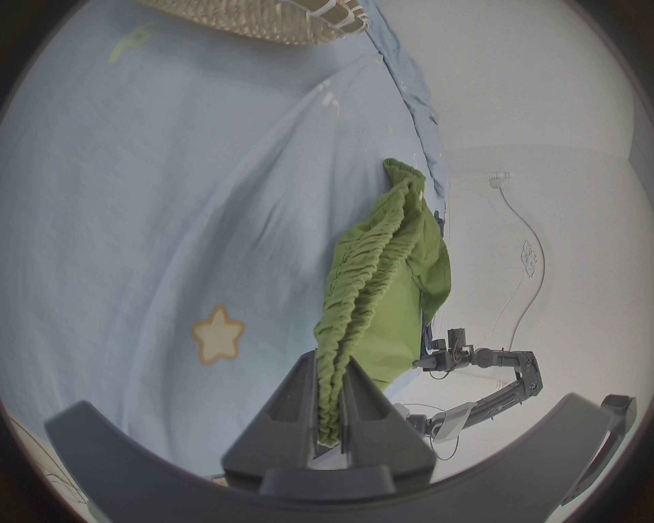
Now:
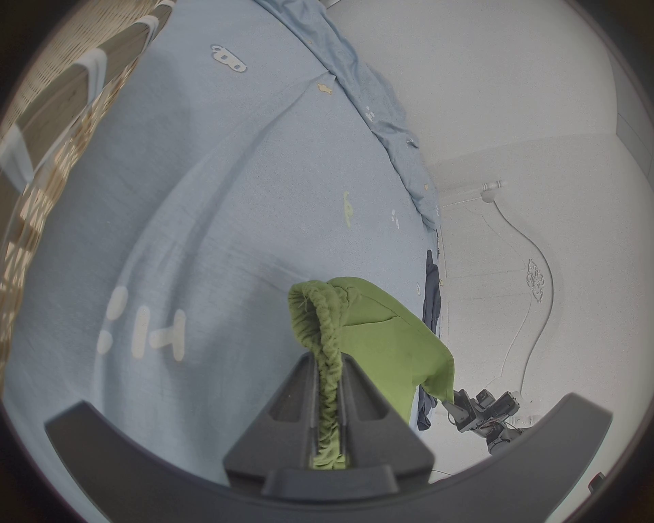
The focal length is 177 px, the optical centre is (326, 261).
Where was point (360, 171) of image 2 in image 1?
[396, 116]
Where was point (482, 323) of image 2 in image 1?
[476, 287]
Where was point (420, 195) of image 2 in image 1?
[434, 160]
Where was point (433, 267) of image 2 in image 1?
[440, 221]
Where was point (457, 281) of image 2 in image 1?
[458, 249]
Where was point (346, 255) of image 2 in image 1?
[389, 149]
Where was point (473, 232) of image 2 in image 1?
[477, 210]
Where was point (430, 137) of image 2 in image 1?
[450, 124]
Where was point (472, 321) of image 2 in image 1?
[467, 284]
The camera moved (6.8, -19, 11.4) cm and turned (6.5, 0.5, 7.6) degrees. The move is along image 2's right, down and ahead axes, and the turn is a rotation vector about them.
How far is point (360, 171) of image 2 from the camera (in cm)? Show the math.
In image 1: (396, 116)
Lens distortion: too large to triangulate
Depth by eye ≈ 27.5 cm
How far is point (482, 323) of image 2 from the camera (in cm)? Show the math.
In image 1: (476, 287)
Lens distortion: too large to triangulate
Depth by eye ≈ 68.1 cm
